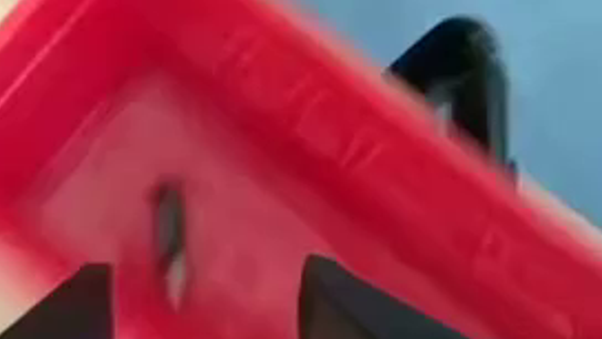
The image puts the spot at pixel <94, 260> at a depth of 266 mm.
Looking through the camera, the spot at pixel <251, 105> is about 252 mm away.
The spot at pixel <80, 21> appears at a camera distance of 209 mm.
